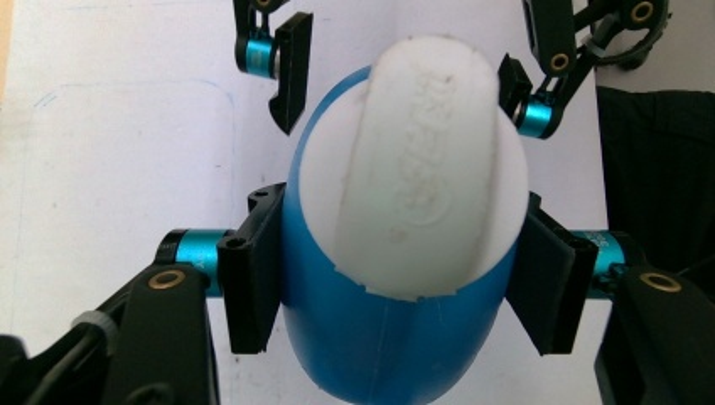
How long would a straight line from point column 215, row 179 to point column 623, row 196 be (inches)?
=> 15.5 in
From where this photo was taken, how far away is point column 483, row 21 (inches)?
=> 12.0 in
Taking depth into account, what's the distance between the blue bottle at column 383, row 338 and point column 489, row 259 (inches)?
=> 1.1 in
